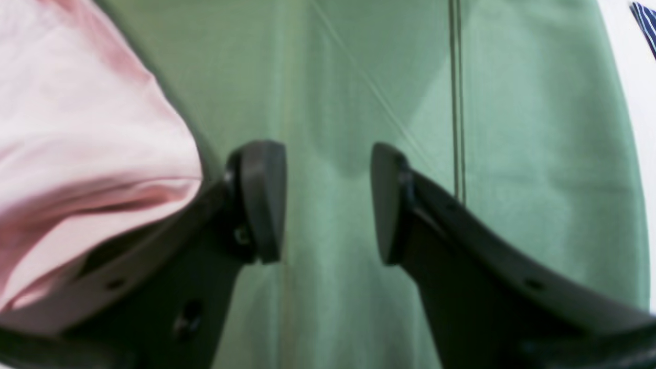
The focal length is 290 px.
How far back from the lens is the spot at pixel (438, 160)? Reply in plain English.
From the viewpoint of this photo, the spot at pixel (438, 160) is 21.9 centimeters away.
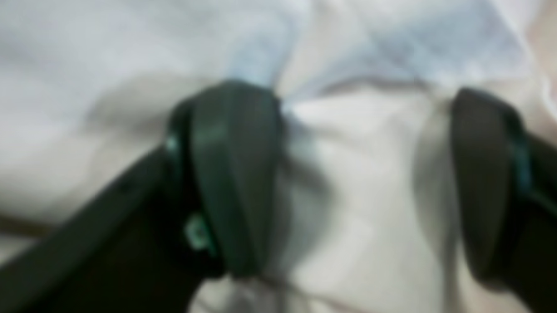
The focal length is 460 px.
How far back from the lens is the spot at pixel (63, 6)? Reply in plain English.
From the viewpoint of this photo, the spot at pixel (63, 6) is 10.8 centimeters away.
